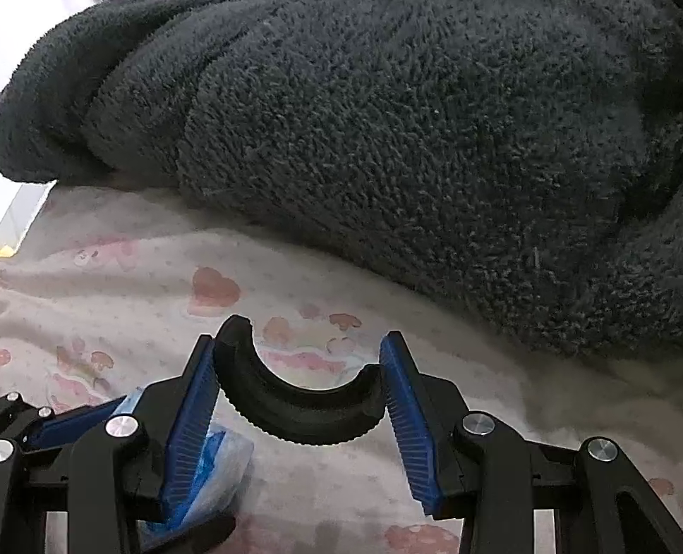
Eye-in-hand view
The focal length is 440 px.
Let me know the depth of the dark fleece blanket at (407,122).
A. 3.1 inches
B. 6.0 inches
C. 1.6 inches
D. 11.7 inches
B.
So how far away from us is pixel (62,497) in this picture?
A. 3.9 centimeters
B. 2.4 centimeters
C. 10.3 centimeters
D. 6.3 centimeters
D.
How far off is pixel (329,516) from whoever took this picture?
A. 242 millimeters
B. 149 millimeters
B.
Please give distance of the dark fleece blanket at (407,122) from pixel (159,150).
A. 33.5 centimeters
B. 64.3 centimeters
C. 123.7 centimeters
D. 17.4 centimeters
D.
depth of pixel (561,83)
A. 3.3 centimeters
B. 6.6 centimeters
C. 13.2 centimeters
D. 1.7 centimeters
C.
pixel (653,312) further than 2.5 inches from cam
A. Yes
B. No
A.
